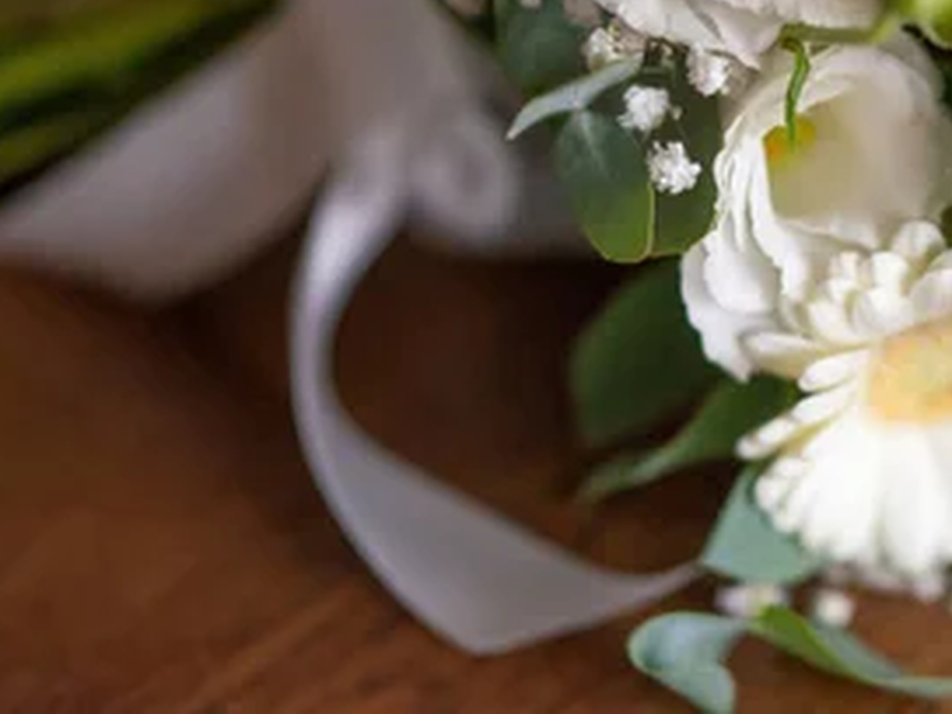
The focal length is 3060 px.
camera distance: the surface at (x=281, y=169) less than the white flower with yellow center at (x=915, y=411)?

No

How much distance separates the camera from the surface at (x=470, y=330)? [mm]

785

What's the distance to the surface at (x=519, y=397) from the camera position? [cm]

76.9

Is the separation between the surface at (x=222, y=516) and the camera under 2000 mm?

Yes

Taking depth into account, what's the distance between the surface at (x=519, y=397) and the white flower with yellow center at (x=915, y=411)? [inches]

5.9

